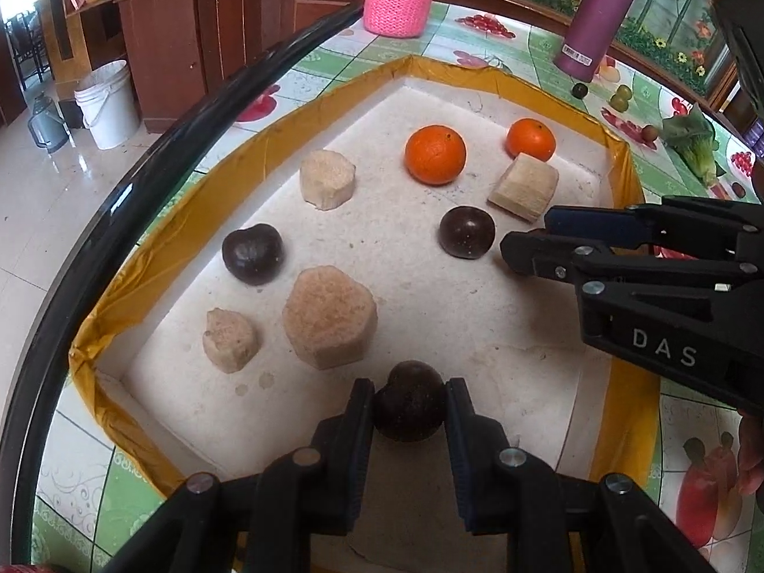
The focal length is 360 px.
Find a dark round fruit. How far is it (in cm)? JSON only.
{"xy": [410, 405], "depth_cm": 11.2}
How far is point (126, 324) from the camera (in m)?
0.103
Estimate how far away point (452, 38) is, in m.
0.365
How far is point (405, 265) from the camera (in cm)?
16.7
